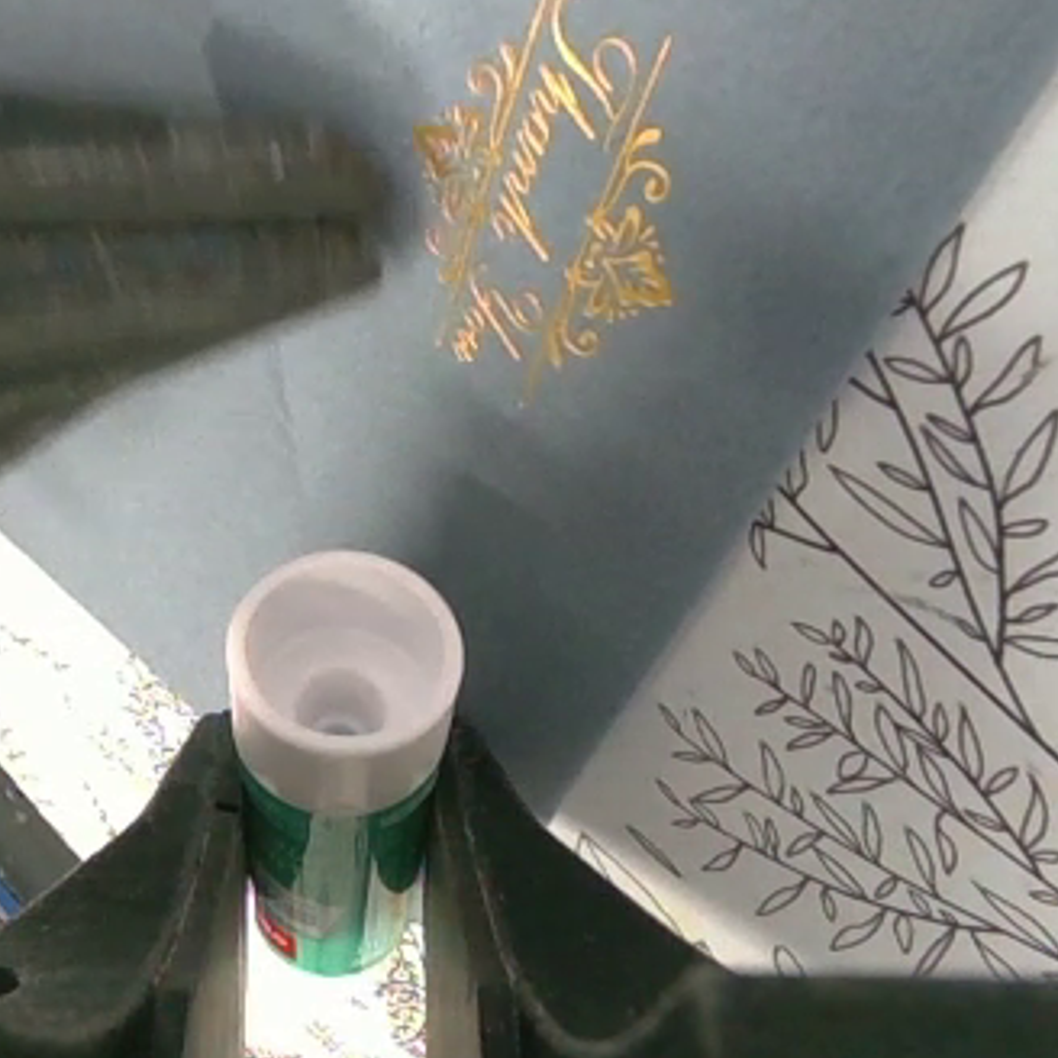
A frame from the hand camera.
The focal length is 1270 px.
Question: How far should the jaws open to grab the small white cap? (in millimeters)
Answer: 19 mm or so.

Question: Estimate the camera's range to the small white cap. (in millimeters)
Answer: 111 mm, roughly.

